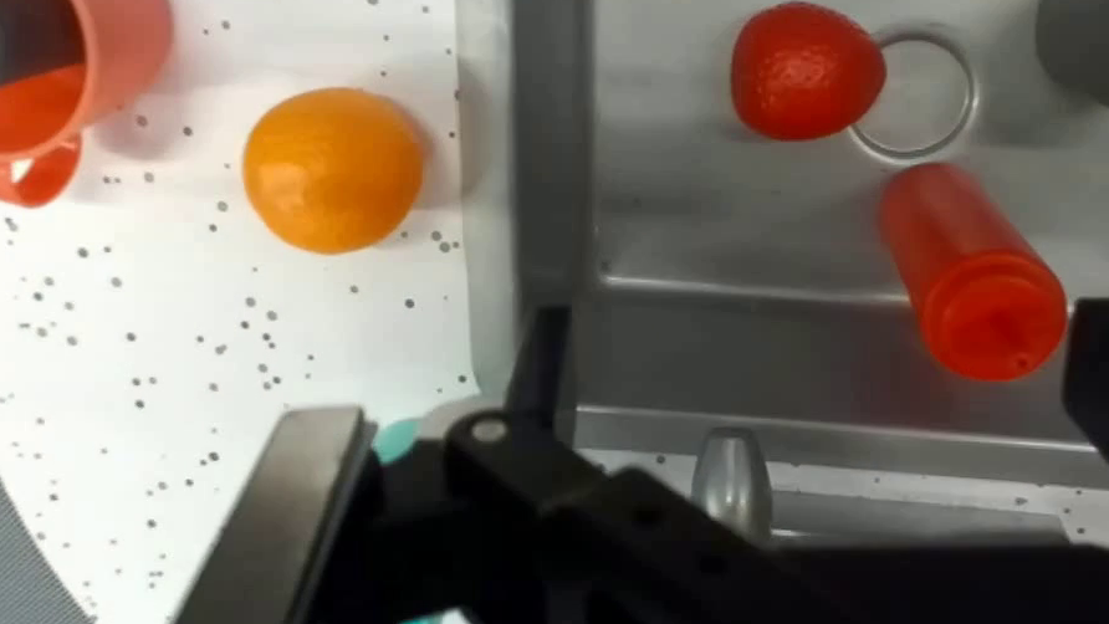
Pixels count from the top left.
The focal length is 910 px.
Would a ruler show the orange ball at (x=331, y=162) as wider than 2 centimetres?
yes

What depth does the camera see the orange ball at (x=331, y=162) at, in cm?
I'd say 21.1 centimetres.

